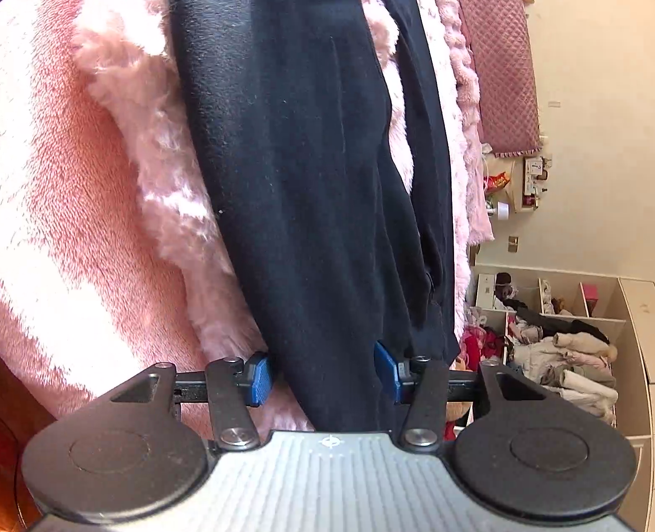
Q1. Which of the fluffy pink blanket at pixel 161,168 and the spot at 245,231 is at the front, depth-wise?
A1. The fluffy pink blanket at pixel 161,168.

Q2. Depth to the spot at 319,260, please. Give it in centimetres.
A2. Approximately 14.9 cm.

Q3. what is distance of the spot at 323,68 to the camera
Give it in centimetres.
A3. Approximately 13.7 cm.

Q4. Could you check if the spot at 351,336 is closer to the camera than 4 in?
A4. Nope.

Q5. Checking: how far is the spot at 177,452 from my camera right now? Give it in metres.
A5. Approximately 0.050 m.

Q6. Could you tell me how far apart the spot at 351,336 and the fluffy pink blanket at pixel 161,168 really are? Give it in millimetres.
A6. Approximately 136 mm.

